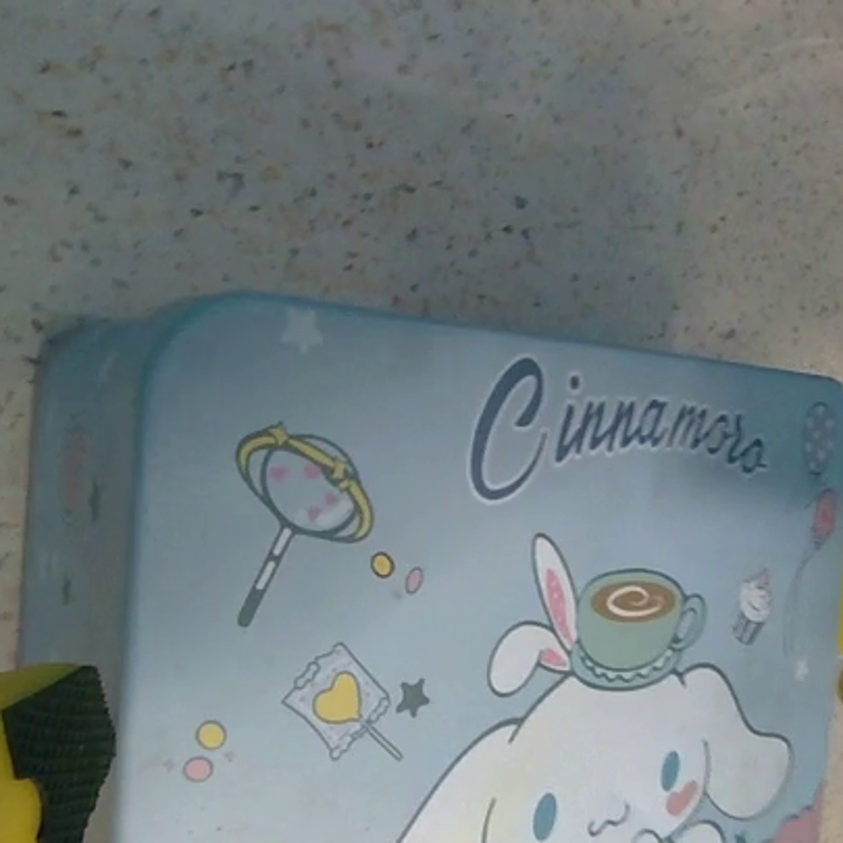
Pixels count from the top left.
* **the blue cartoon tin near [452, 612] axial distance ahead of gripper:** 2.8 cm
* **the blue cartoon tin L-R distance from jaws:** left by 0.7 cm
